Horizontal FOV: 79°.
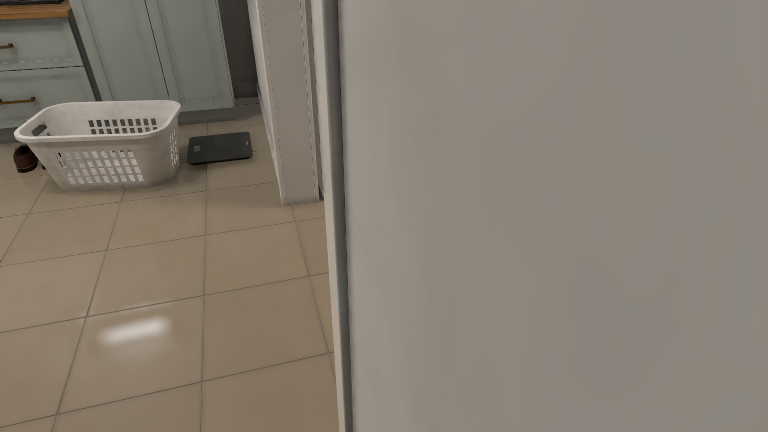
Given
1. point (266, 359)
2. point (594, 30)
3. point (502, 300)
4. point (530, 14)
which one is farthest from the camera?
point (266, 359)

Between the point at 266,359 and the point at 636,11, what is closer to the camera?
the point at 636,11

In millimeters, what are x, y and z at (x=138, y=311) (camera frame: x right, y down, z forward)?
(-744, 289, 1408)

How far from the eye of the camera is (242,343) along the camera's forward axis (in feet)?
4.307

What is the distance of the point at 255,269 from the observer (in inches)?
62.05

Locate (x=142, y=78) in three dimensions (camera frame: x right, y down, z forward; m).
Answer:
(-1.207, -0.687, 2.322)

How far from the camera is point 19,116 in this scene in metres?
2.237

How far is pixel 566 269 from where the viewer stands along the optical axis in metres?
0.164

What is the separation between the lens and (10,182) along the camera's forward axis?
6.647 feet

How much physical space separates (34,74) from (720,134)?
8.984ft

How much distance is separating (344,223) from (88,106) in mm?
2040

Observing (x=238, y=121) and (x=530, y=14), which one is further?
(x=238, y=121)

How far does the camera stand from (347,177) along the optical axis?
1.746 feet

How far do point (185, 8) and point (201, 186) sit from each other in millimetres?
893

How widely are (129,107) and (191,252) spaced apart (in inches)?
35.93

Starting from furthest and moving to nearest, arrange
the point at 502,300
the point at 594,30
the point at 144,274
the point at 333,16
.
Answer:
1. the point at 144,274
2. the point at 333,16
3. the point at 502,300
4. the point at 594,30

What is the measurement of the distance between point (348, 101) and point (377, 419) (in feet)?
1.279

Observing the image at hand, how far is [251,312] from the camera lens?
55.58 inches

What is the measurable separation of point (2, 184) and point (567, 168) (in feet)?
8.295

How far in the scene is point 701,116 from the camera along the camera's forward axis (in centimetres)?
10.6

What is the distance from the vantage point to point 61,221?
70.50 inches

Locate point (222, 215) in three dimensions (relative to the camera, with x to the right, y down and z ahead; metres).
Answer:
(-0.640, -0.002, 1.842)
